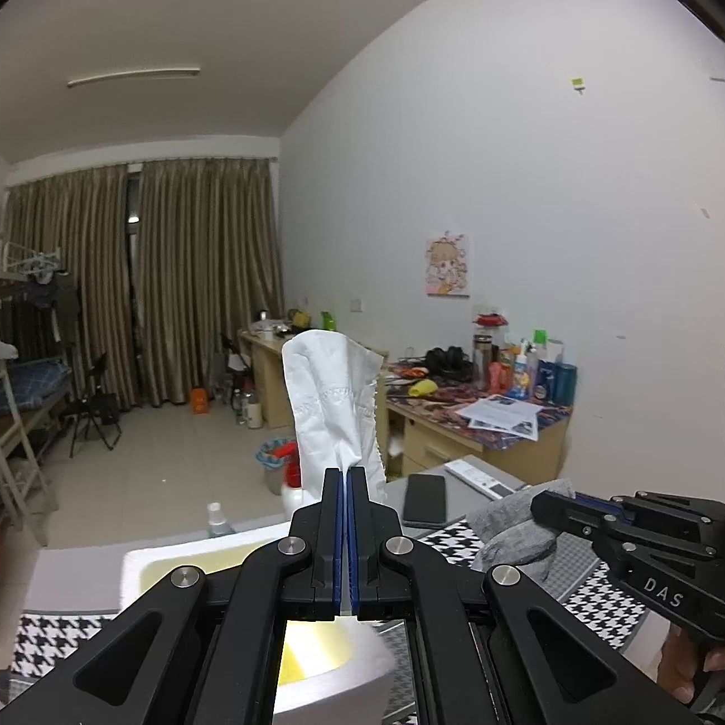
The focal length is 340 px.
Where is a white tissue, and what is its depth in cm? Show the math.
Pixel: (329, 371)
Edges: (294, 418), (374, 415)
Size in the image = √((374 − 294)² + (418 − 415)²) = 80 px
True size ≈ 3.4 cm
Depth = focal length × true size / size in the image = 340 × 3.4 / 80 = 14.4 cm
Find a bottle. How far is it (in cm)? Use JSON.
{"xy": [217, 525], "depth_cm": 36.8}
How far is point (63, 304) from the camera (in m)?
2.303
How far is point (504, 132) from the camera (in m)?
1.018
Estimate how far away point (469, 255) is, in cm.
138.0
